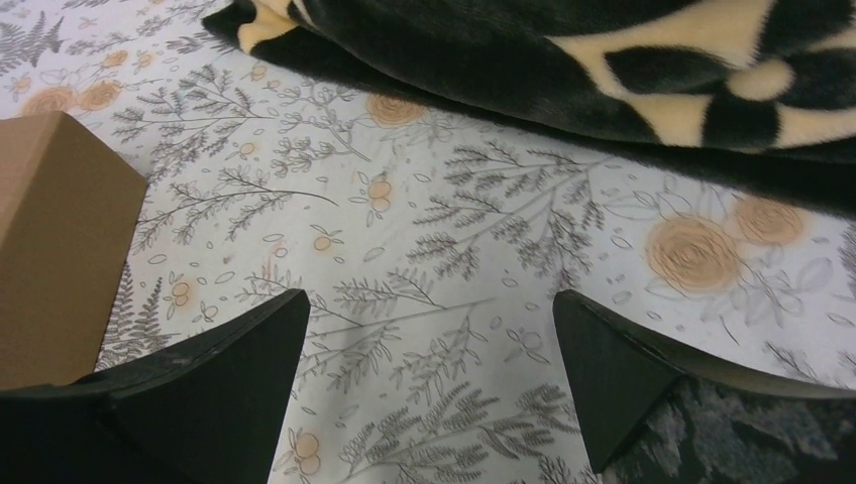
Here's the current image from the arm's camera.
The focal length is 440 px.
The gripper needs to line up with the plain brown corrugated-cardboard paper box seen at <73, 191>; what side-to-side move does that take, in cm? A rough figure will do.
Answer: Left: 18 centimeters
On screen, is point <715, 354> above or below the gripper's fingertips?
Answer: Below
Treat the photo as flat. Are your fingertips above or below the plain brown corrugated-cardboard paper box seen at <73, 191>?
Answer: Below
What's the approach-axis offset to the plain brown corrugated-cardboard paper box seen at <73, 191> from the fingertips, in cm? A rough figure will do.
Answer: 8 centimeters
